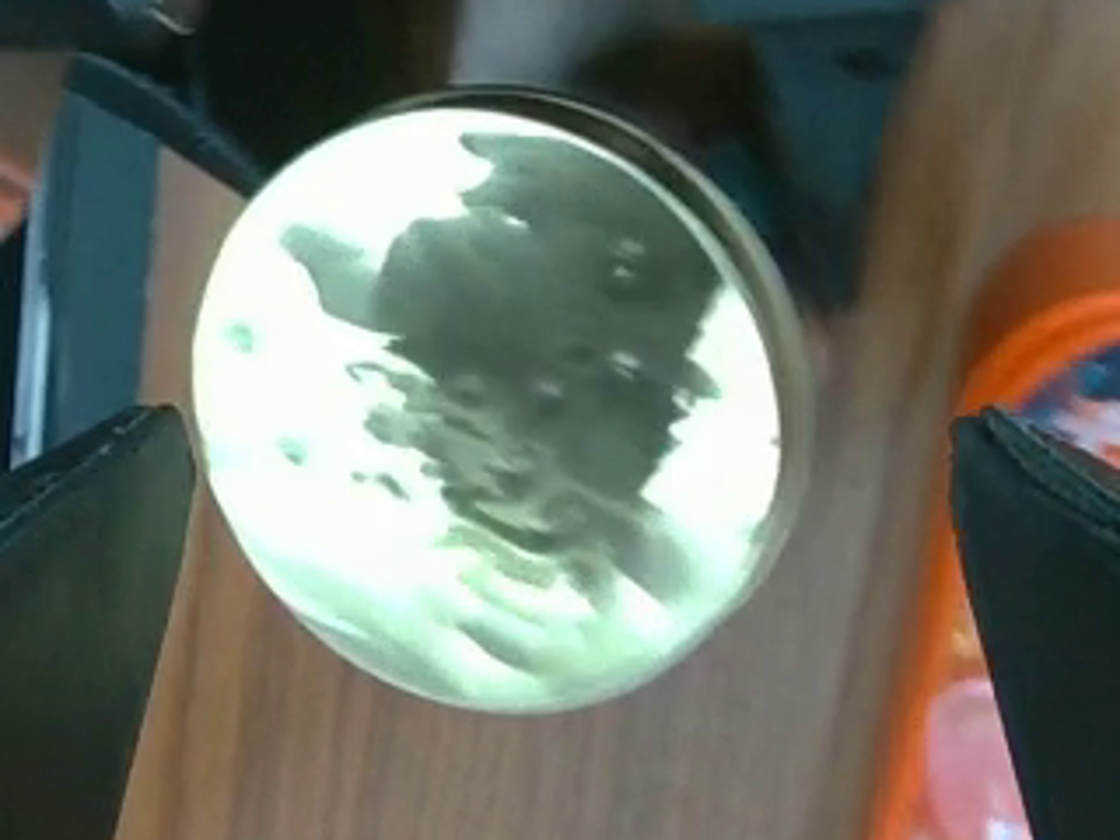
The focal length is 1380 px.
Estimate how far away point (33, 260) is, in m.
0.280
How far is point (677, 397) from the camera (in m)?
0.172
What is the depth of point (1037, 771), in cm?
12.1
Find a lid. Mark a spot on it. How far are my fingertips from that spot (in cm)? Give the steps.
Where the fingertips would meet: at (561, 436), depth ≈ 14.9 cm
Lid: at (498, 397), depth ≈ 17.9 cm
Ahead = object depth − fingertip depth = 17.9 − 14.9 = 3.0 cm
Right of the fingertips ≈ -0.8 cm
Down from the fingertips ≈ -0.1 cm
Total distance = √(ahead² + right² + down²) = √(3.0² + (-0.8)² + (-0.1)²) = 3.1 cm
